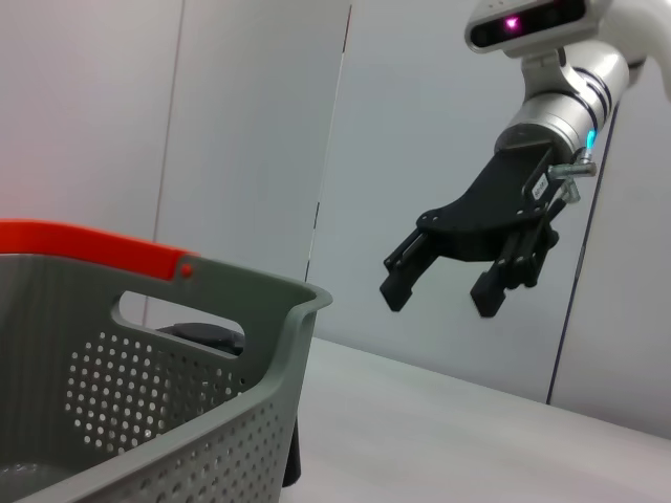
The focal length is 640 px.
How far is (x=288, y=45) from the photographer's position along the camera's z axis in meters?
0.805

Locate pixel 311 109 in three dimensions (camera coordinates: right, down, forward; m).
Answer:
(-0.023, -0.206, 0.897)

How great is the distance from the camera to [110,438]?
46.6 cm

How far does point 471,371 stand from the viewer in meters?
0.897

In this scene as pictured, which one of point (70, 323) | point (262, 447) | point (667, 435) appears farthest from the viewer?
point (667, 435)

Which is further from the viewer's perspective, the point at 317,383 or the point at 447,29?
the point at 447,29

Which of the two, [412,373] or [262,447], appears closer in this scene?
[262,447]

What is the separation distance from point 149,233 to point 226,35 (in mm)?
230

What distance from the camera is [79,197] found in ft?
1.775

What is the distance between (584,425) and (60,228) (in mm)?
631

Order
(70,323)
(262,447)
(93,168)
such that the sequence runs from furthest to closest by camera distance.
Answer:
(93,168) > (70,323) > (262,447)

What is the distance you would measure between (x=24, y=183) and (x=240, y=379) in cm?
23.0

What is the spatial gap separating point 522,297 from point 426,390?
19.0 cm

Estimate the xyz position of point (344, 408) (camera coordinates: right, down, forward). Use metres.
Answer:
(0.018, 0.167, 0.701)

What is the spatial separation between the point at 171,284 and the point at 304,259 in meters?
0.530

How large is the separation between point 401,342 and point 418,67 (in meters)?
0.394

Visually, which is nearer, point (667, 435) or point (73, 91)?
point (73, 91)

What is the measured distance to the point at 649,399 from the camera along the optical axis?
2.659 feet

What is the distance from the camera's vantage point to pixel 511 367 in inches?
34.47

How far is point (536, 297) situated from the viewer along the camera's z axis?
860mm

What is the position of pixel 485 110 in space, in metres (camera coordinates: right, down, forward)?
(0.215, -0.198, 0.874)

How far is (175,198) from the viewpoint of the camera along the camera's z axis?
2.163 feet

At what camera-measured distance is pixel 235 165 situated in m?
0.748
